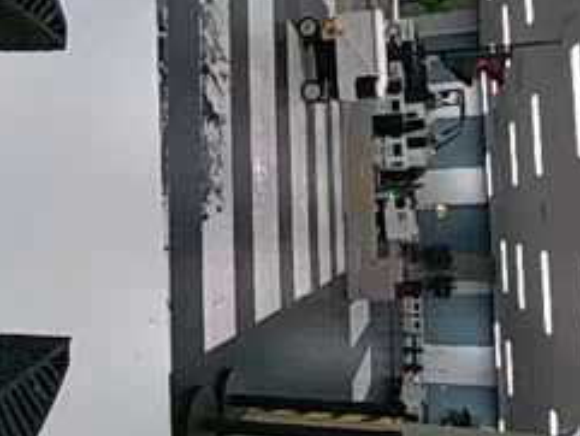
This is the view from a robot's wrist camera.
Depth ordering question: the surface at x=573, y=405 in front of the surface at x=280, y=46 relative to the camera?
No
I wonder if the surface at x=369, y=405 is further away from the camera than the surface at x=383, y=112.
No
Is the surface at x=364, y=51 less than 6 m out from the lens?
Yes
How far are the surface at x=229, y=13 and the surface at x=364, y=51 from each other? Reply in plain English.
The distance from the surface at x=229, y=13 to the surface at x=364, y=51 is 1.74 m.
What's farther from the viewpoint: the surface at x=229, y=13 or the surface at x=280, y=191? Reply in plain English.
Of the surface at x=229, y=13 and the surface at x=280, y=191, the one sitting further away is the surface at x=280, y=191.
